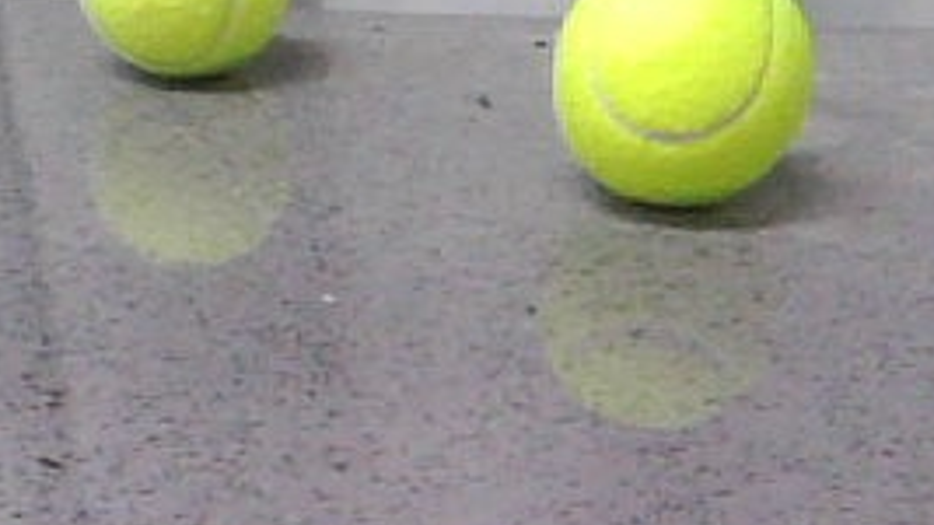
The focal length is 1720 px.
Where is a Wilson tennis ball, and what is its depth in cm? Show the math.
Position in the image: (687, 50)
Opposite edges: (554, 73), (813, 73)
Size in the image = 813 − 554 = 259 px
True size ≈ 6.5 cm
Distance from the camera = focal length × true size ÷ size in the image = 1720 × 6.5 ÷ 259 = 43.2 cm
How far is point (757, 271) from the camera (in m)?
0.418
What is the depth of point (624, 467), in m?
0.327
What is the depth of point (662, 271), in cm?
41.6
